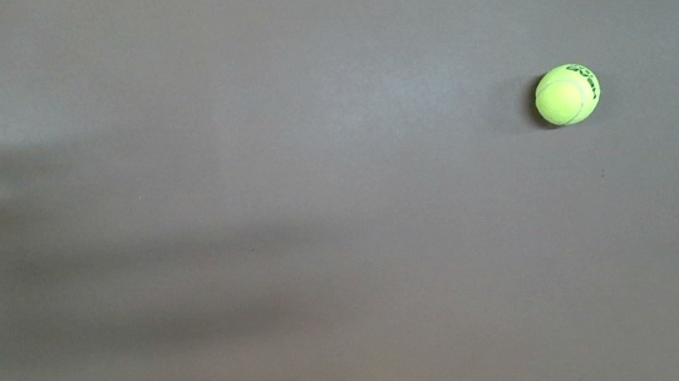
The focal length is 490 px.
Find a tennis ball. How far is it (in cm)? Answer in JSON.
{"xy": [569, 90], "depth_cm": 52.6}
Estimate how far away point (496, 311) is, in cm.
63.4
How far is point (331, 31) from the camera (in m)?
0.567
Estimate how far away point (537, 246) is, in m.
0.617
